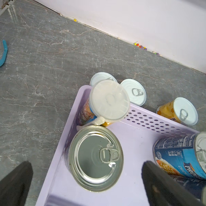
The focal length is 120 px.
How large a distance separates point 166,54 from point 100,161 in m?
0.55

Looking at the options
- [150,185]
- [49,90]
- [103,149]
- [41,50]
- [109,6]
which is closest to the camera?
[150,185]

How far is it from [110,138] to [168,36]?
0.48 m

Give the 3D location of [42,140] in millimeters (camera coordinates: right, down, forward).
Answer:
(-140, 82, 250)

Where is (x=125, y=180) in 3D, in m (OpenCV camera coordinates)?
(0.051, 0.169, 0.285)

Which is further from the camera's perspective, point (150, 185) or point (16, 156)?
point (16, 156)

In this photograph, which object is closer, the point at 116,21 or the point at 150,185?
the point at 150,185

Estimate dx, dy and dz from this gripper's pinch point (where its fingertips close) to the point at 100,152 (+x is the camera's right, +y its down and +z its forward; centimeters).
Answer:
(1.0, 1.7, 7.1)

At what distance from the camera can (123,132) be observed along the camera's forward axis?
0.33m

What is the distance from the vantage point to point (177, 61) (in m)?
0.57

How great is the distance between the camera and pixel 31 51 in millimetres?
321

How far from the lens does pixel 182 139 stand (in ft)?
0.95

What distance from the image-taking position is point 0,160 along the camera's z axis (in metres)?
0.21

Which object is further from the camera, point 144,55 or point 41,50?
point 144,55

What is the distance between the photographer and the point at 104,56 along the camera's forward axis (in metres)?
0.41

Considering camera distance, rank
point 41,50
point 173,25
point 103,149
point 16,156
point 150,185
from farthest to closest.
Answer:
point 173,25, point 41,50, point 16,156, point 103,149, point 150,185

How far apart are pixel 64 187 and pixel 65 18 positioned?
19.93 inches

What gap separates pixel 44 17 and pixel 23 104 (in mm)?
319

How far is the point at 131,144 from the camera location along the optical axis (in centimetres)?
32.2

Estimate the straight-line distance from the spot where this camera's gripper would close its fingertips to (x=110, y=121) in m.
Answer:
0.08

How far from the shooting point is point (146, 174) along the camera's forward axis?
0.299ft

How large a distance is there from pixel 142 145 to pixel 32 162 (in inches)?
10.81

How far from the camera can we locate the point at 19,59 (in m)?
0.30

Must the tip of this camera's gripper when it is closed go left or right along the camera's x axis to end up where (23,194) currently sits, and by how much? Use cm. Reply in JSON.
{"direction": "left", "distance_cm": 4.2}

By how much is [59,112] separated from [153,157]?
273 millimetres

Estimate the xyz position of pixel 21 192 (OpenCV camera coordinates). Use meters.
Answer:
(-0.058, 0.060, 0.075)

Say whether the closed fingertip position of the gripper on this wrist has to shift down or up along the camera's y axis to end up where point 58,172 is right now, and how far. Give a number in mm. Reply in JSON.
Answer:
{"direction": "down", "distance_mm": 91}
